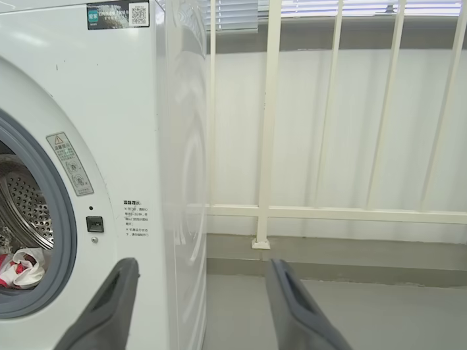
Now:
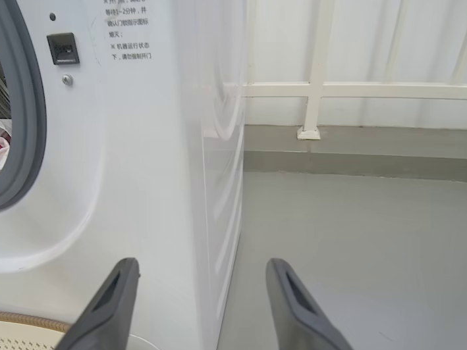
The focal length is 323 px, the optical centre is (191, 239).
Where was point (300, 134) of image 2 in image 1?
[253, 244]
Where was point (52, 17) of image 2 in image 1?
[90, 208]
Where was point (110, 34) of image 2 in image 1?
[126, 223]
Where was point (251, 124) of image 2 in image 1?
[213, 233]
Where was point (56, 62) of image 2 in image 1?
[89, 230]
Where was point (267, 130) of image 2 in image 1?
[226, 240]
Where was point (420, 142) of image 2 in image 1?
[349, 252]
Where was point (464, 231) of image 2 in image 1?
[387, 327]
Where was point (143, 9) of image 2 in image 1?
[145, 214]
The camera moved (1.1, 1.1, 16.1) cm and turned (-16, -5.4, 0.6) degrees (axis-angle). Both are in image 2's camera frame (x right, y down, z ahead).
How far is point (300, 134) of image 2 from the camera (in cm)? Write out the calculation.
In image 1: (253, 244)
Lens distortion: small
With the camera's turn undone = (253, 244) rotated by (16, 5.4, -0.6) degrees = (288, 150)
Shift in y = 150 - 134 = 16 px
Pixels from centre = 150 - 239 = -89 px
Depth = (focal length * move down - pixels from centre * move ahead) / shift = (323 * 1.1 - (-89) * 16.1) / 16 = (355.3 - (-1432.9)) / 16 = 1788.2 / 16 = 111.8 cm
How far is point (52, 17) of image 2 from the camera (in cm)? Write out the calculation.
In image 1: (90, 208)
Lens distortion: small
With the camera's turn undone = (90, 208) rotated by (16, 5.4, -0.6) degrees = (116, 115)
Shift in y = 115 - 17 = 98 px
Pixels from centre = 115 - 239 = -124 px
Depth = (focal length * move down - pixels from centre * move ahead) / shift = (323 * 1.1 - (-124) * 16.1) / 98 = (355.3 - (-1996.4)) / 98 = 2351.7 / 98 = 24.0 cm
